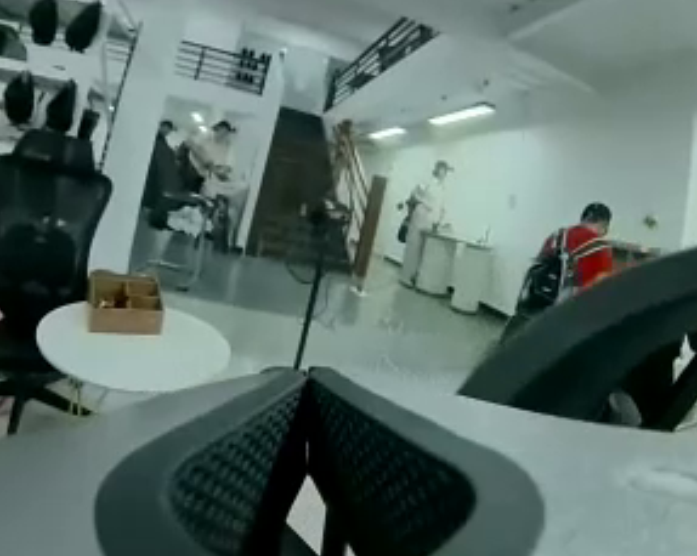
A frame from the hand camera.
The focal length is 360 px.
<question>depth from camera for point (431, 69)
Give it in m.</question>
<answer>Roughly 3.798 m from the viewpoint.</answer>
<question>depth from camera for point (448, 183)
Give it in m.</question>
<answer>Roughly 4.963 m from the viewpoint.</answer>
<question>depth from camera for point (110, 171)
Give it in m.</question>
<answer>Roughly 1.863 m from the viewpoint.</answer>
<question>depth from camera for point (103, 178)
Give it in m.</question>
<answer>Roughly 1.402 m from the viewpoint.</answer>
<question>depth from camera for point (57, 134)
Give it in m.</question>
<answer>Roughly 1.219 m from the viewpoint.</answer>
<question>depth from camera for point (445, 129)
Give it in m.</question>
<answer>Roughly 5.027 m from the viewpoint.</answer>
